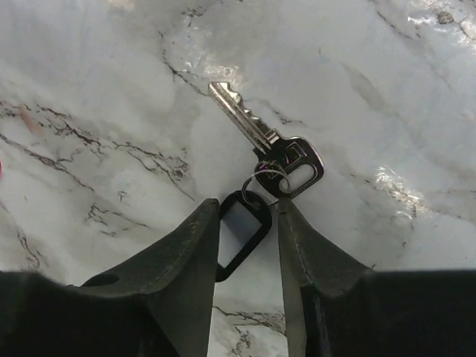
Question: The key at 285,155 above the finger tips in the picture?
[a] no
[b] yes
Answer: b

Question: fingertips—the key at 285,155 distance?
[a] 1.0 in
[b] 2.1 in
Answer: a

